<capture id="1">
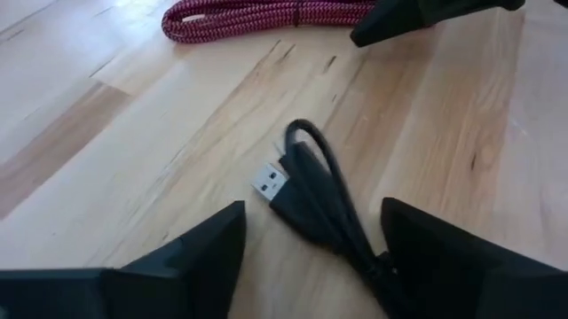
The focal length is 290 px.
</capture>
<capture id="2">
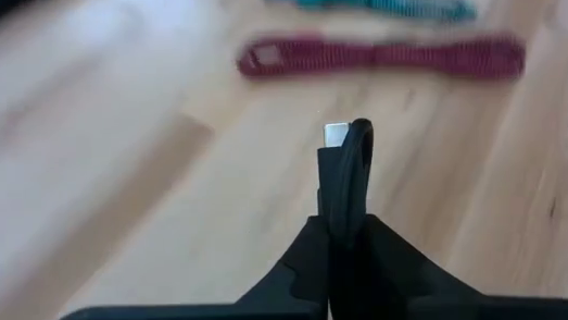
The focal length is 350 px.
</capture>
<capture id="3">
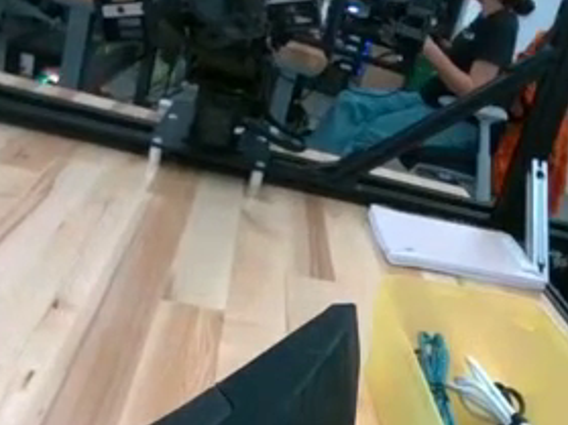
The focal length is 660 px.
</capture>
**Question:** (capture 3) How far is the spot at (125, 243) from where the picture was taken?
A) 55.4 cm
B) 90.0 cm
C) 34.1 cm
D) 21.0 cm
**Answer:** A

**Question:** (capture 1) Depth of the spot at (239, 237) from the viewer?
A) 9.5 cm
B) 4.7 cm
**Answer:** A

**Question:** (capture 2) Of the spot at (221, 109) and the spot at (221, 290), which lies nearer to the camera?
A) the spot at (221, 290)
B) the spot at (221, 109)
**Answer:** A

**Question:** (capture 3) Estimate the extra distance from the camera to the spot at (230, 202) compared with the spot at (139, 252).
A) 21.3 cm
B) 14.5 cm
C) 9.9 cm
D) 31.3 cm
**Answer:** B

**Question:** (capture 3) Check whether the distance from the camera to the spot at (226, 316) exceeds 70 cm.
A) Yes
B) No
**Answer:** B

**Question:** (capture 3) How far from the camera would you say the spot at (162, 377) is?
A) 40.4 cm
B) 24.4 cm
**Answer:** A

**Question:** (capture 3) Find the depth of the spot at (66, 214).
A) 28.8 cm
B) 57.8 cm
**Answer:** B

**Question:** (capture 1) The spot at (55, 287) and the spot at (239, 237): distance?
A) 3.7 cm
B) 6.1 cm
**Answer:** B

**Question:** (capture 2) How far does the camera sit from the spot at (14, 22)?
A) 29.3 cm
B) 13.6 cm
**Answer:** A

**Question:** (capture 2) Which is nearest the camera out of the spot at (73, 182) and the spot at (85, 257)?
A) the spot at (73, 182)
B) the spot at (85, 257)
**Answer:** B

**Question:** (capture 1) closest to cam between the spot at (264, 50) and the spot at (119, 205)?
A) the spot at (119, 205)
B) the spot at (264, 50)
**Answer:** A

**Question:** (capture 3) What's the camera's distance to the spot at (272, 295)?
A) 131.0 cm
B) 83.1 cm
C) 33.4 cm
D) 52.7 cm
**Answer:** D

